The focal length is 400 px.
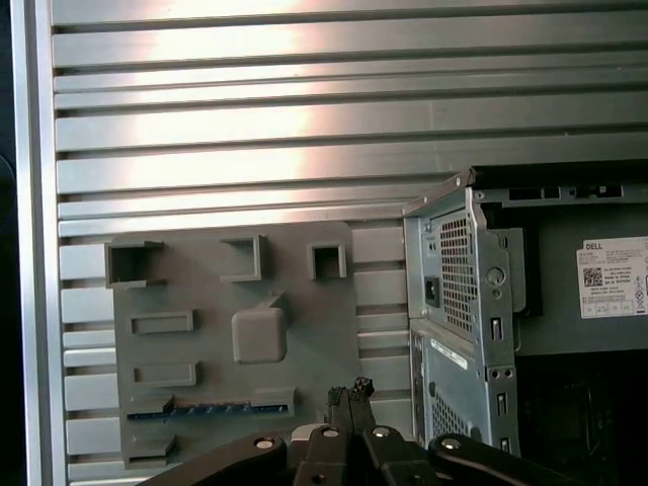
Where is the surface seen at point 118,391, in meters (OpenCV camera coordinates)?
(-0.183, 0.128, 0.357)

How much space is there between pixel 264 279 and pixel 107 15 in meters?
0.29

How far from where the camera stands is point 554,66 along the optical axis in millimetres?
382

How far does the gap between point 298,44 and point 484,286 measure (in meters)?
0.29

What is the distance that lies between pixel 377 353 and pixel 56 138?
0.36 metres

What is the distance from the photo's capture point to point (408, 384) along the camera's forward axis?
370 millimetres

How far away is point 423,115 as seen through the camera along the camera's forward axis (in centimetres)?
37.8

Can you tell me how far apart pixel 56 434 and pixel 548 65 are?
57.5 cm

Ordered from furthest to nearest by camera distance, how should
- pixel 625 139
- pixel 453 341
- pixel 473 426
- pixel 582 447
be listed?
pixel 625 139
pixel 582 447
pixel 453 341
pixel 473 426

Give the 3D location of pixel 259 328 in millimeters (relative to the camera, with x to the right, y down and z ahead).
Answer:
(-35, 45, 224)

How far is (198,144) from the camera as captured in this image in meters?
0.37

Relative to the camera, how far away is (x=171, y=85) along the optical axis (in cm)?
37.5

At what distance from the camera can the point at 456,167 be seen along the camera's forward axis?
37.6cm

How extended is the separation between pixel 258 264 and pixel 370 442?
23.0 cm

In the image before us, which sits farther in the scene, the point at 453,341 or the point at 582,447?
the point at 582,447

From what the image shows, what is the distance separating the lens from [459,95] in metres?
0.38

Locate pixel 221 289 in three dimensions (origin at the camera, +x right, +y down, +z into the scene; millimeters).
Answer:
(-91, 37, 362)

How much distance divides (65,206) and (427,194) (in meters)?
0.33

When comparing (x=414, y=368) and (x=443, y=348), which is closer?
(x=443, y=348)

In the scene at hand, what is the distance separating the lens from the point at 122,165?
1.217ft

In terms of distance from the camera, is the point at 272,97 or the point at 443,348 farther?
the point at 272,97

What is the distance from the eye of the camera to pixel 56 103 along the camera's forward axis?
0.37 m

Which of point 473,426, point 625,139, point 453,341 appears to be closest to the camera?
point 473,426
